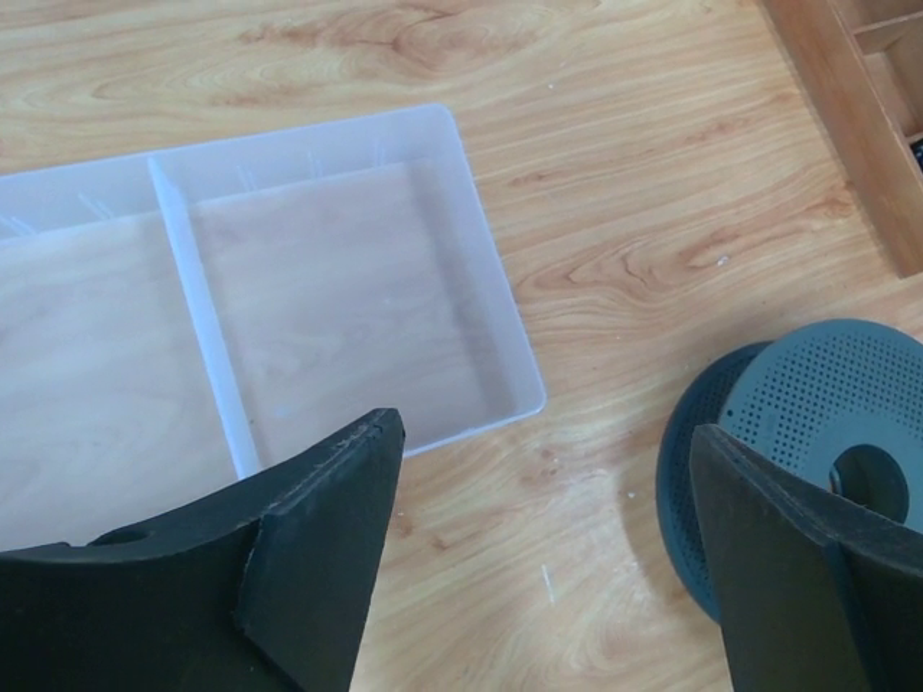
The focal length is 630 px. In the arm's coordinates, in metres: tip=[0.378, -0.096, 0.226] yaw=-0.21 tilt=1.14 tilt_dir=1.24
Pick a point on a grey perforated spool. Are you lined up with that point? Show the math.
Grey perforated spool: pixel (848, 389)
Spot straight below the gripper: (456, 474)
Gap right in the picture ≈ 0.210 m
Gap up in the picture ≈ 0.049 m
Picture right, in the arm's axes = (cos(yaw), sin(yaw)) = (cos(-0.21), sin(-0.21)) = (0.978, -0.208)
Picture up, in the arm's axes = (-sin(yaw), cos(yaw)) = (0.208, 0.978)
Move = gap right × picture right + gap up × picture up = 0.210 × (0.978, -0.208) + 0.049 × (0.208, 0.978) = (0.216, 0.004) m
New position = tip + move = (0.378, -0.096) + (0.216, 0.004) = (0.594, -0.092) m
Distance to move = √(0.216² + 0.004²) = 0.216 m
Lined up (within 0.02 m)? 0.216 ≥ 0.02, so no
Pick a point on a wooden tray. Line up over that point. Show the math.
Wooden tray: pixel (844, 42)
Spot straight below the gripper: (456, 474)
Gap right in the picture ≈ 0.248 m
Gap up in the picture ≈ 0.300 m
Picture right, in the arm's axes = (cos(yaw), sin(yaw)) = (cos(-0.21), sin(-0.21)) = (0.978, -0.208)
Picture up, in the arm's axes = (-sin(yaw), cos(yaw)) = (0.208, 0.978)
Move = gap right × picture right + gap up × picture up = 0.248 × (0.978, -0.208) + 0.300 × (0.208, 0.978) = (0.305, 0.242) m
New position = tip + move = (0.378, -0.096) + (0.305, 0.242) = (0.683, 0.146) m
Distance to move = √(0.305² + 0.242²) = 0.389 m
Lined up already (within 0.02 m)? 0.389 ≥ 0.02, so no
